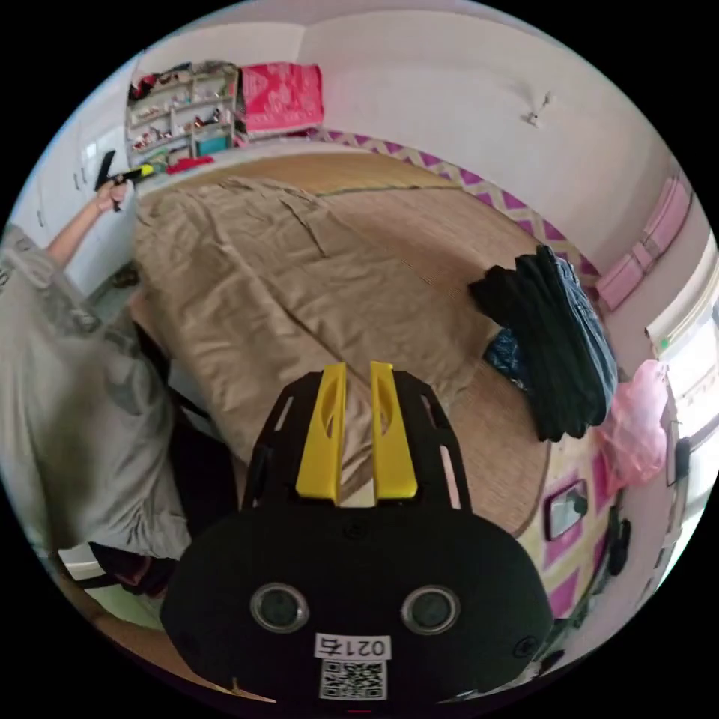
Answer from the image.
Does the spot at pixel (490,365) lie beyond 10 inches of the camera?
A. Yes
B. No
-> A. Yes
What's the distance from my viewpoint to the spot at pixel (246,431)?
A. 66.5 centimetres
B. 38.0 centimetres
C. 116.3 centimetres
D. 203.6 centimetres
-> B. 38.0 centimetres
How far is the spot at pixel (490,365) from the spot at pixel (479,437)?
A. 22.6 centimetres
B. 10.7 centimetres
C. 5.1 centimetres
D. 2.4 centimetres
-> A. 22.6 centimetres
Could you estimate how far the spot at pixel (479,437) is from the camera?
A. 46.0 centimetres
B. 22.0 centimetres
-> A. 46.0 centimetres
